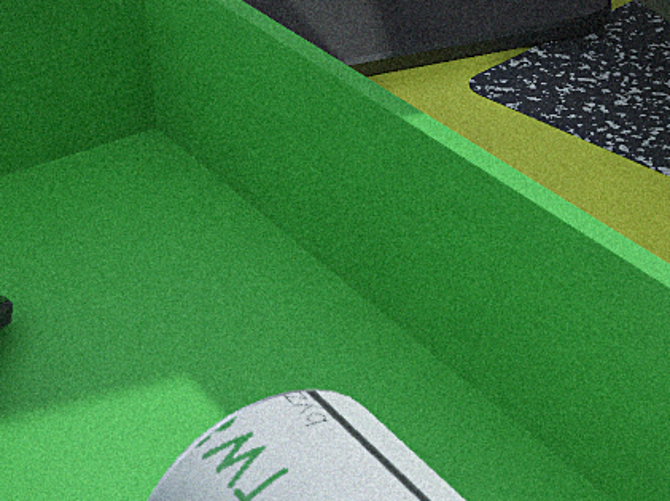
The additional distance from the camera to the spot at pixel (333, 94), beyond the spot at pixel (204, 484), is 12.8 cm.
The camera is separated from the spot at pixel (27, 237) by 43.9 cm.
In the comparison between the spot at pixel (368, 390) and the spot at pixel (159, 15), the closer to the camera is the spot at pixel (368, 390).
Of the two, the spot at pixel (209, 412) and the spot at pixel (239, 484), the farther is the spot at pixel (209, 412).
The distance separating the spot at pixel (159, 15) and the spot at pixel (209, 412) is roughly 16.9 cm.
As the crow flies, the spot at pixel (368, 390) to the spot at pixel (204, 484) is 12.2 cm.
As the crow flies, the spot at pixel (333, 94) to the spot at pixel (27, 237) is 12.6 cm.
